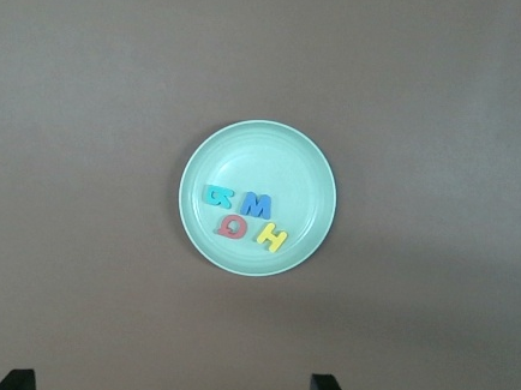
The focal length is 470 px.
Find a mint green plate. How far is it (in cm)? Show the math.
Position in the image: (259, 156)
Edges: (179, 198), (335, 198)
Size in pixels = 335 - 179 = 156 px
True size ≈ 19.9 cm
Depth = focal length · true size / size in pixels = 470 · 19.9 / 156 = 60.0 cm
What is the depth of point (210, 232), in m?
0.619
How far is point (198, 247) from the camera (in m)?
0.604
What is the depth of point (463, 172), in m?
0.610
